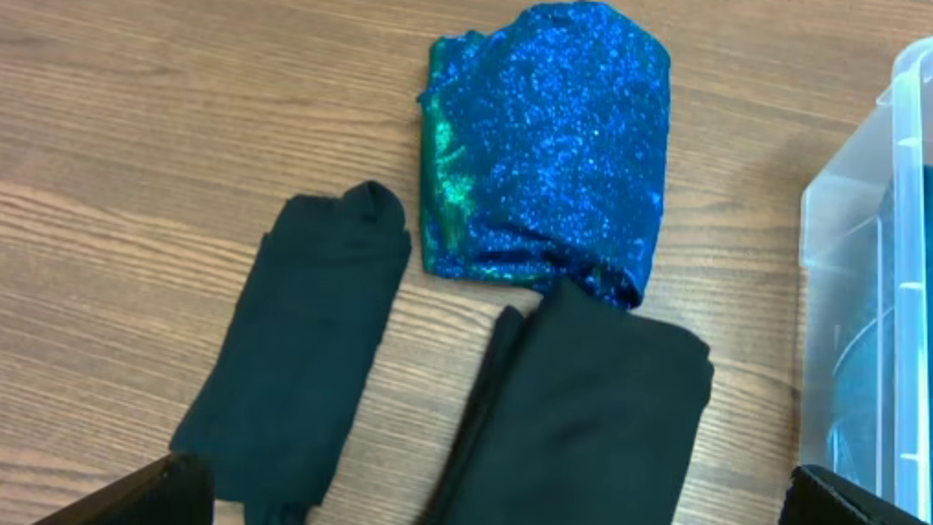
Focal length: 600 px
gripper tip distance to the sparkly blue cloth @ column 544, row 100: 317mm
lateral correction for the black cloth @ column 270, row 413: left
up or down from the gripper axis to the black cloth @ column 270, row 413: down
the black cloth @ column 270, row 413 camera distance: 352mm
